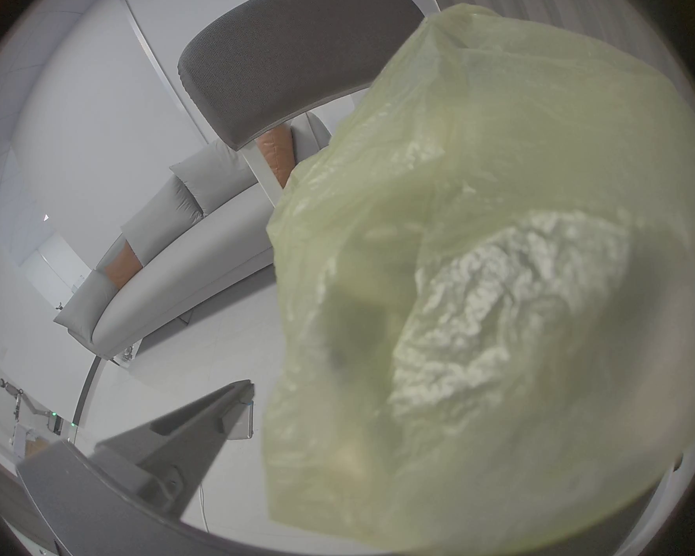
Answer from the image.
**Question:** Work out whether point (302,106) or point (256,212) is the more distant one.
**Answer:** point (256,212)

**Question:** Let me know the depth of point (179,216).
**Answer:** 36.7 inches

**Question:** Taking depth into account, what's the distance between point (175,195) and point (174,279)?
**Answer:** 22.1 inches

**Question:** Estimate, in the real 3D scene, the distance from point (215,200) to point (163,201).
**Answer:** 14.0 inches

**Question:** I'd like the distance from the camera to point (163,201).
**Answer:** 34.7 inches

